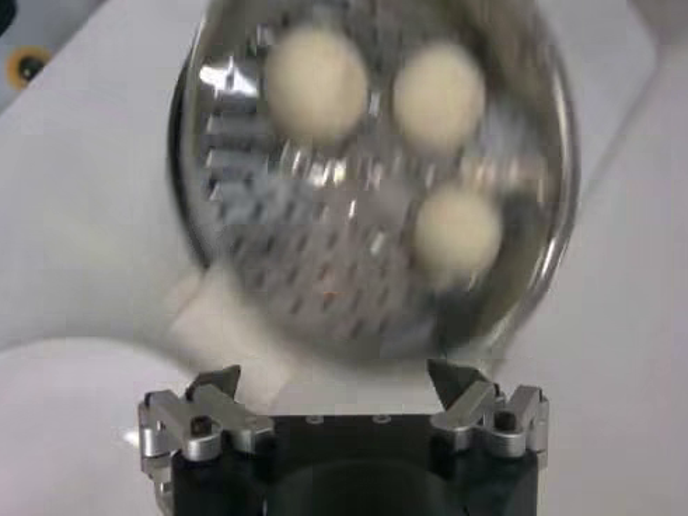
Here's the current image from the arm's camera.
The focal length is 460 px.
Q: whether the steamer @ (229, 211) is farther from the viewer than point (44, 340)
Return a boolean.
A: False
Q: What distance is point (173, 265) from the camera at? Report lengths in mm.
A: 440 mm.
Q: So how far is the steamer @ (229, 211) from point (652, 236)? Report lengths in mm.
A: 543 mm.
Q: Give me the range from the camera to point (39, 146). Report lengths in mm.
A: 392 mm.
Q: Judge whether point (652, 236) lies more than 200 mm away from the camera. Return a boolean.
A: True
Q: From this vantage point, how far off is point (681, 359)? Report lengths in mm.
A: 485 mm.
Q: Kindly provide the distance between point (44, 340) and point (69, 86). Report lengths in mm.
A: 229 mm.
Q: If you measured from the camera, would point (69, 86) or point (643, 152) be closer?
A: Point (69, 86).
